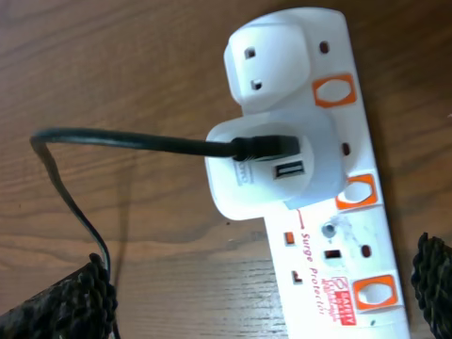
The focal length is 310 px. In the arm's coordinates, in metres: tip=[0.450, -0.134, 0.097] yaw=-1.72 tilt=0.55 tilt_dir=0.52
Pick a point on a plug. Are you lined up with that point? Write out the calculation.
Plug: at (281, 184)
Spot straight below the gripper: (303, 231)
Gap right in the image ≈ -0.003 m
Gap up in the image ≈ 0.028 m
Image right, in the arm's axes = (cos(yaw), sin(yaw)) = (cos(-1.72), sin(-1.72)) = (-0.149, -0.989)
Image up, in the arm's axes = (-sin(yaw), cos(yaw)) = (0.989, -0.149)
Move = gap right · image right + gap up · image up = -0.003 · (-0.149, -0.989) + 0.028 · (0.989, -0.149) = (0.028, -0.001) m
New position = tip + move = (0.450, -0.134) + (0.028, -0.001) = (0.478, -0.135) m
Distance to move = √(0.028² + (-0.001)²) = 0.028 m
Lined up (within 0.02 m)? 0.028 ≥ 0.02, so no
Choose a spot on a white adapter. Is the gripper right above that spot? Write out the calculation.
White adapter: at (291, 72)
Spot straight below the gripper: (303, 231)
Gap right in the image ≈ -0.005 m
Gap up in the image ≈ 0.086 m
Image right, in the arm's axes = (cos(yaw), sin(yaw)) = (cos(-1.72), sin(-1.72)) = (-0.149, -0.989)
Image up, in the arm's axes = (-sin(yaw), cos(yaw)) = (0.989, -0.149)
Move = gap right · image right + gap up · image up = -0.005 · (-0.149, -0.989) + 0.086 · (0.989, -0.149) = (0.086, -0.008) m
New position = tip + move = (0.450, -0.134) + (0.086, -0.008) = (0.536, -0.142) m
Distance to move = √(0.086² + (-0.008)²) = 0.086 m
Lined up (within 0.02 m)? 0.086 ≥ 0.02, so no
